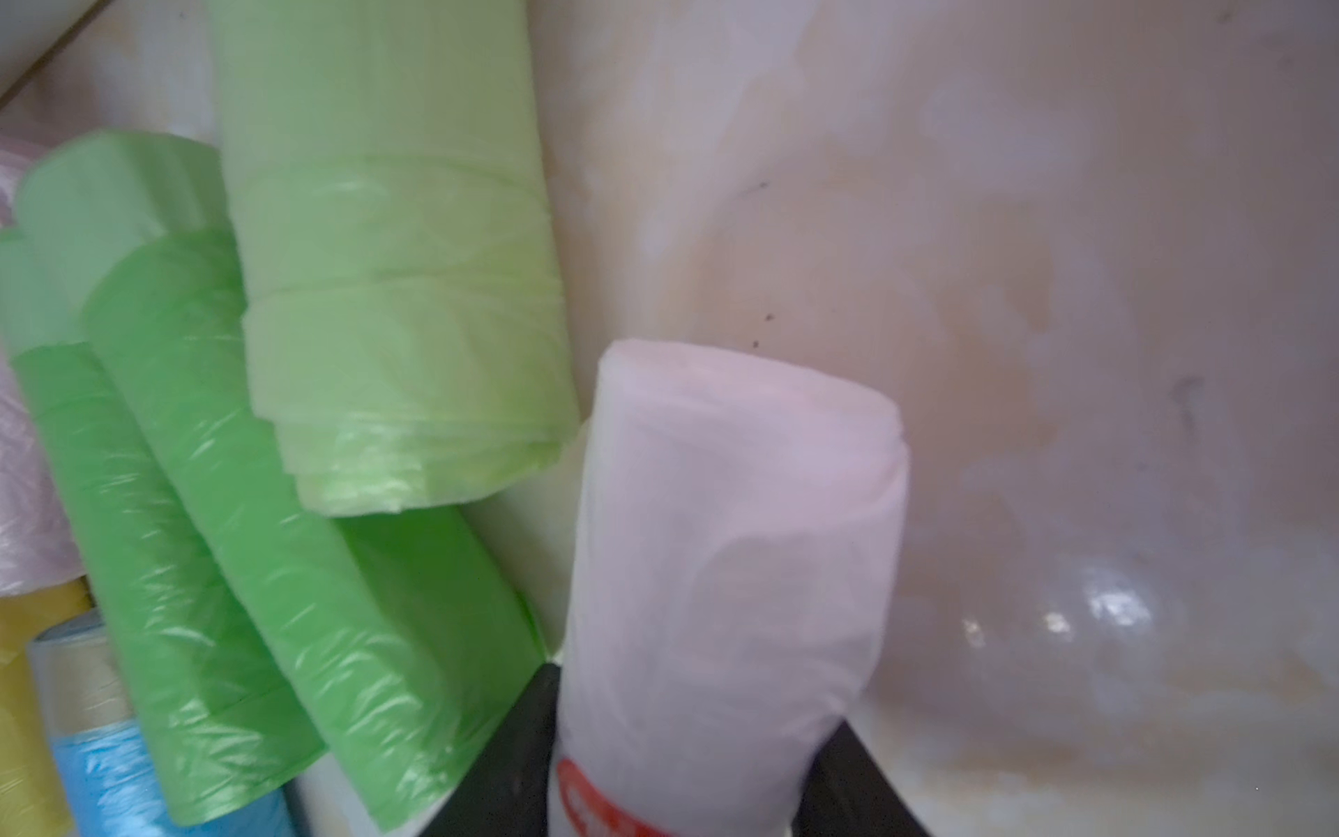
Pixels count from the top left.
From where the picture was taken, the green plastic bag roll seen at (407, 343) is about 72 millimetres away.
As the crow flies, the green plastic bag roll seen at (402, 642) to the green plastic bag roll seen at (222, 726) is 69 millimetres.
